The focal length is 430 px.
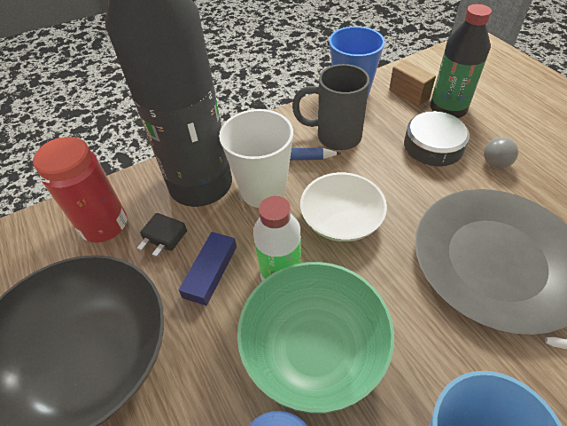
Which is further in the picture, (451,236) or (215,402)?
(451,236)

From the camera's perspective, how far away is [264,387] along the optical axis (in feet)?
1.25

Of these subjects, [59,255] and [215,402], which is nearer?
[215,402]

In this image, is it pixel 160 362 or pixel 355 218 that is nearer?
pixel 160 362

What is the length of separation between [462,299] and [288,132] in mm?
272

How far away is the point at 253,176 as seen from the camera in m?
0.50

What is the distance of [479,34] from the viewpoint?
0.56 meters

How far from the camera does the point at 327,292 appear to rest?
1.503ft

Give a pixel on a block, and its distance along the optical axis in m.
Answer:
(412, 82), 0.657 m

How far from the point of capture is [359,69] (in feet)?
1.90

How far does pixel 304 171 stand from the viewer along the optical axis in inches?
23.52

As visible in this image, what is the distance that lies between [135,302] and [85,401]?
0.10 metres

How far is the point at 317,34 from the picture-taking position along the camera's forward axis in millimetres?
2625

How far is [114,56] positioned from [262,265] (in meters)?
2.51

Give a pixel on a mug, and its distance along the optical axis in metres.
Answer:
[337,106], 0.563 metres

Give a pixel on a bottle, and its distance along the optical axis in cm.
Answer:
[276, 236], 41.3 cm

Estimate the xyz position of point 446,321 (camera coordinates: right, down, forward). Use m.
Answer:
(0.174, 0.116, 0.451)

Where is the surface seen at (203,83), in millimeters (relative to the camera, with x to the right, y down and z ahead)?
(-83, -134, 447)

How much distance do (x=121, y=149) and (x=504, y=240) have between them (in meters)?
1.88

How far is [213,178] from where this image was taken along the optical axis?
0.54m
